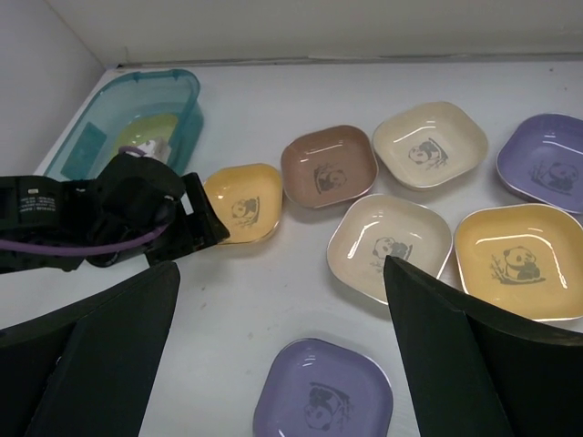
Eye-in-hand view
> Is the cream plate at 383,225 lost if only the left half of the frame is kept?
yes
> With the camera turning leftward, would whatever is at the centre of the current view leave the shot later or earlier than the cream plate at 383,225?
later
